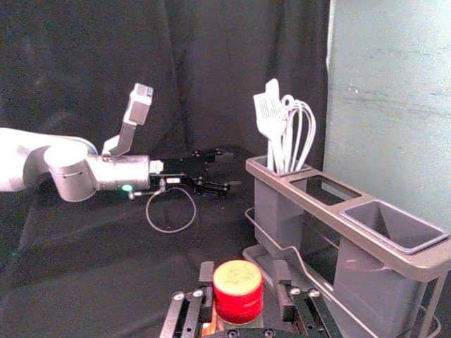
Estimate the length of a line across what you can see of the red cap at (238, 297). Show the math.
True span ≈ 3.5 cm
Edges: (238, 260), (238, 323)
Span in the image = 323 − 260 = 63 px
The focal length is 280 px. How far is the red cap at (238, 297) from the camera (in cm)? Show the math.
Distance from the camera = focal length × true span / span in the image = 280 × 3.5 / 63 = 15.6 cm
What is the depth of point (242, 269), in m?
0.17
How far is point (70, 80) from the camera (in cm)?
73.2
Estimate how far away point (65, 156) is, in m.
0.41
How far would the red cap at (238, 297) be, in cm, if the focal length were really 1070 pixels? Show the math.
Distance from the camera = focal length × true span / span in the image = 1070 × 3.5 / 63 = 59.4 cm
